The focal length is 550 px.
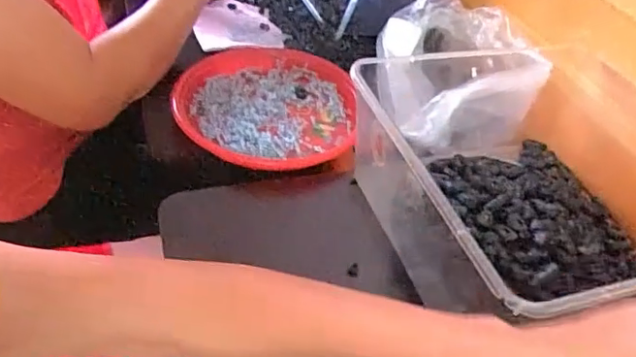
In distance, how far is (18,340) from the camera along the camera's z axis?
0.288 m

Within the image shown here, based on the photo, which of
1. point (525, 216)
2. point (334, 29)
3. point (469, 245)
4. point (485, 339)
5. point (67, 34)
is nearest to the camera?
point (485, 339)

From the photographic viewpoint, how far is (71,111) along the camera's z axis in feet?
2.155

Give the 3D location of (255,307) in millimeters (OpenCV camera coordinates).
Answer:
(-36, 75, 322)

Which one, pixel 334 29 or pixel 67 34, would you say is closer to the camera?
pixel 67 34

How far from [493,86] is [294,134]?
23.9 cm

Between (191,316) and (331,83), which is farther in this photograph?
(331,83)

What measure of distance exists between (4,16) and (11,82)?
7.7 cm

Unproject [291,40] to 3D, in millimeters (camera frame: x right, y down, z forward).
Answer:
(-40, -206, 816)

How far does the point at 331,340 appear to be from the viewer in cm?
30.8

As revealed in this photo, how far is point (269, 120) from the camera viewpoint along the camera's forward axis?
2.230 ft

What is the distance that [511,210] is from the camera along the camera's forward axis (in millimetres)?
541

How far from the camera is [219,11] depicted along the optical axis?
89.0 centimetres

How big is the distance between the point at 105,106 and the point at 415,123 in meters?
0.370

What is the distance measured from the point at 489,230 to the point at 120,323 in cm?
34.3

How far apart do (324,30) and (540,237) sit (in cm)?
47.8

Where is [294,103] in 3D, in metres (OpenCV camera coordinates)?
(-0.031, -0.099, 0.722)

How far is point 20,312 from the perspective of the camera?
11.31 inches

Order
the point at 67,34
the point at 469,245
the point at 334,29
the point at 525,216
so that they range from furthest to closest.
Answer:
the point at 334,29 > the point at 67,34 > the point at 525,216 > the point at 469,245

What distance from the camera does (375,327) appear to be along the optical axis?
1.007ft

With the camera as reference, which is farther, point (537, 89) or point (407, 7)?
point (407, 7)

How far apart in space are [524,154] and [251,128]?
33.3 cm

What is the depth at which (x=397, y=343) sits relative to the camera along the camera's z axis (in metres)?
0.299
